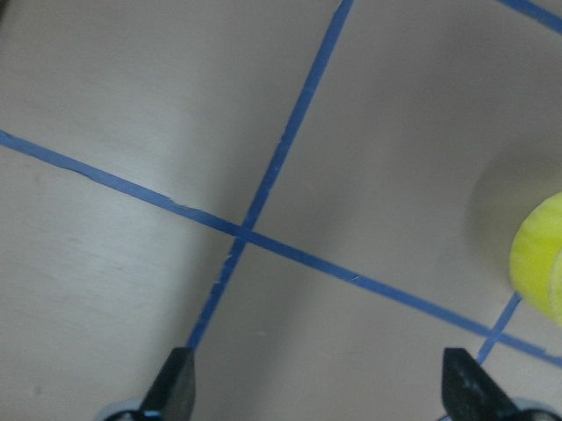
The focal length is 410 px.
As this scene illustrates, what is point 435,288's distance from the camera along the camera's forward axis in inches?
12.90

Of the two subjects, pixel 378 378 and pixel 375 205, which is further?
pixel 378 378

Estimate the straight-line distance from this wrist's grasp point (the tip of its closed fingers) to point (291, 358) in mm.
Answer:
183

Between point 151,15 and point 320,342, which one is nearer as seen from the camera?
point 151,15

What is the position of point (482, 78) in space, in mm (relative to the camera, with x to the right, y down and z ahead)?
(143, -95, 293)

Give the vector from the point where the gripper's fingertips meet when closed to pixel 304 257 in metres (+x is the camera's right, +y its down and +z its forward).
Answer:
(0.003, -0.022, 0.154)

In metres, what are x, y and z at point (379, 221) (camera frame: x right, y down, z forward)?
(0.073, 0.009, 0.312)

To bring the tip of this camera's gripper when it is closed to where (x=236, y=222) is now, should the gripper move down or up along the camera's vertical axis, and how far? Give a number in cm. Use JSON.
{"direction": "up", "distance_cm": 4.9}

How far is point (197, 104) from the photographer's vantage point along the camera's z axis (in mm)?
284

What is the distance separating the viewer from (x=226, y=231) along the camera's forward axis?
30.5 centimetres

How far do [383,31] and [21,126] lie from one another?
258 mm

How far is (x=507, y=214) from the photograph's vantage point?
0.318 m

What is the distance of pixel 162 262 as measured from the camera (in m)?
0.307

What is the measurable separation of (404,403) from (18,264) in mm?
329

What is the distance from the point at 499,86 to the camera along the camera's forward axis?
295mm

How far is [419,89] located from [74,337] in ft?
1.051

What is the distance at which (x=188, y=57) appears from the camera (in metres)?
0.277

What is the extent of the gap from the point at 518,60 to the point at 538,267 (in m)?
0.155

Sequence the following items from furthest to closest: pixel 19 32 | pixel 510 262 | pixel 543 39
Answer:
pixel 510 262 > pixel 543 39 > pixel 19 32

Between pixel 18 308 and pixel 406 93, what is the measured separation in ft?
1.082

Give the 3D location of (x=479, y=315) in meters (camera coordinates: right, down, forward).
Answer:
(0.161, 0.087, 0.336)

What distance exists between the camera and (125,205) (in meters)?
0.296

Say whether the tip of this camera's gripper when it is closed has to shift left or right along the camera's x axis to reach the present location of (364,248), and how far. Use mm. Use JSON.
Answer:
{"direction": "right", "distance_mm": 50}

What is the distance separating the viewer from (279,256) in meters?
0.312

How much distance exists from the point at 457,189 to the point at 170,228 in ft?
0.717

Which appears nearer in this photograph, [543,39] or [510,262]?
[543,39]

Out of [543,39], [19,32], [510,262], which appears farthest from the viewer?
[510,262]
